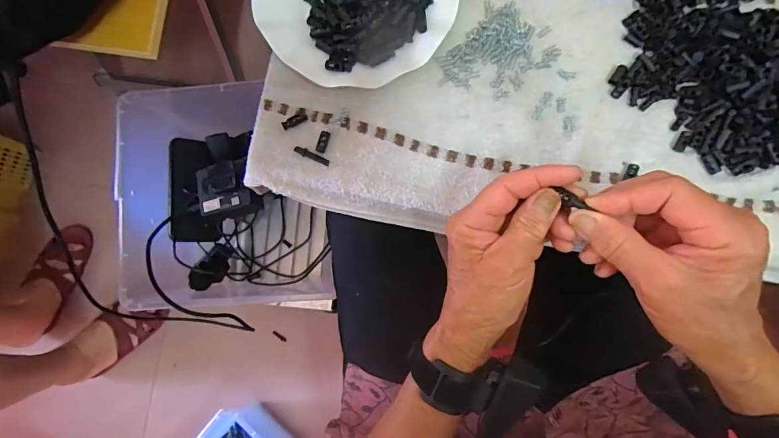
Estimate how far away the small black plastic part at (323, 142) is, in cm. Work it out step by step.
Edge pixels: (326, 131), (319, 153)
True size ~ 2.2 cm
Apparent size = sqrt((326 - 319)**2 + (153 - 131)**2) = 23 px
Focal length ~ 400 px
Depth = focal length * true size / apparent size = 400 * 2.2 / 23 = 38.3 cm
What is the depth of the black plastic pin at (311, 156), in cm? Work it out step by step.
Edge pixels: (294, 147), (329, 164)
True size ~ 3.6 cm
Apparent size = sqrt((329 - 294)**2 + (164 - 147)**2) = 39 px
Depth = focal length * true size / apparent size = 400 * 3.6 / 39 = 36.9 cm
